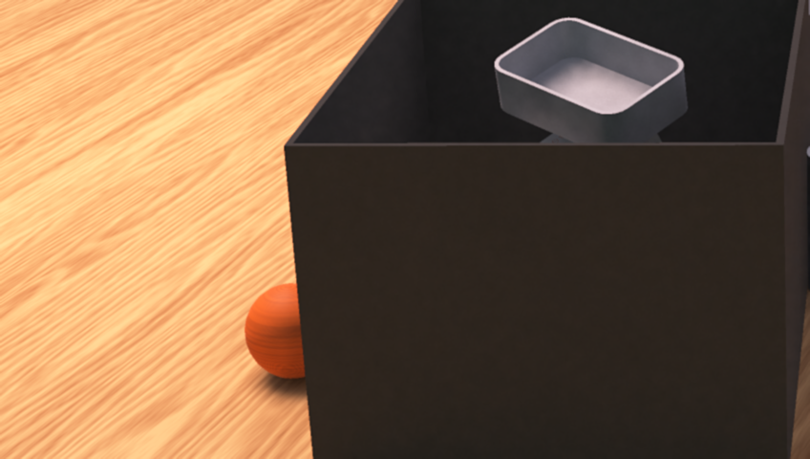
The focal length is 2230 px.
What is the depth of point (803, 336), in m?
1.580
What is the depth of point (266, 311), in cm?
154.3
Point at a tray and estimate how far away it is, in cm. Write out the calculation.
Location: (591, 84)
Opposite edges: (504, 52), (676, 119)
Size in the image = √((676 - 504)² + (119 - 52)²) = 185 px
Actual size ≈ 13.4 cm
Depth = focal length · actual size / size in the image = 2230 · 13.4 / 185 = 161.5 cm
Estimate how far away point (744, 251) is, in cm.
132.2
